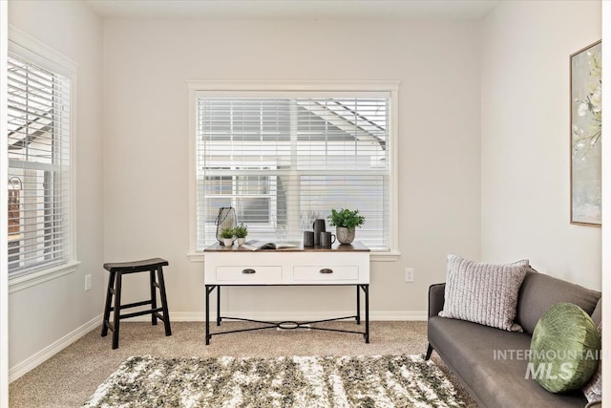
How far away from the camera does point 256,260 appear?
3.07 metres

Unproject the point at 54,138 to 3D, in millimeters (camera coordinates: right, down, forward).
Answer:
(-1879, -494, 3031)

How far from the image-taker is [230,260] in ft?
10.1

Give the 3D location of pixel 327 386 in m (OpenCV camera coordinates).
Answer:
(0.13, 1.06, 2.35)

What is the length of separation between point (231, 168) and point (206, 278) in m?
1.10

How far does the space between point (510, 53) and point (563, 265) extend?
1.67m

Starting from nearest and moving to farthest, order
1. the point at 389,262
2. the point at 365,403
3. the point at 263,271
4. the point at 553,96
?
the point at 365,403 → the point at 553,96 → the point at 263,271 → the point at 389,262

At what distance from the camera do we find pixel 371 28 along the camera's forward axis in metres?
3.63

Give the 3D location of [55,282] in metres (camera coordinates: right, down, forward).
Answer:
(-1.82, 0.57, 2.95)

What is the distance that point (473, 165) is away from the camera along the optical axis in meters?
3.66

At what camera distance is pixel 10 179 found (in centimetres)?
256

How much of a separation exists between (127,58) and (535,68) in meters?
3.30

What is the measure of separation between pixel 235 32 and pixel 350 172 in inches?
64.0

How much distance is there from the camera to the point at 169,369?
2.59 metres

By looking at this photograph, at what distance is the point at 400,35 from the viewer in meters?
3.64

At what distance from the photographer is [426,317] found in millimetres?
3682

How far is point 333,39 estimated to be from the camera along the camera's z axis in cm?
362

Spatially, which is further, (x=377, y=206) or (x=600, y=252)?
(x=377, y=206)

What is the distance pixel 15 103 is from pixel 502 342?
3.22 metres

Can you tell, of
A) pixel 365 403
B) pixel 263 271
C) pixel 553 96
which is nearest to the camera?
pixel 365 403

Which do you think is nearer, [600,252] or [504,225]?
[600,252]

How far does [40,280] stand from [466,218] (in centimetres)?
342

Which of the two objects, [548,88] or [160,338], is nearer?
[548,88]
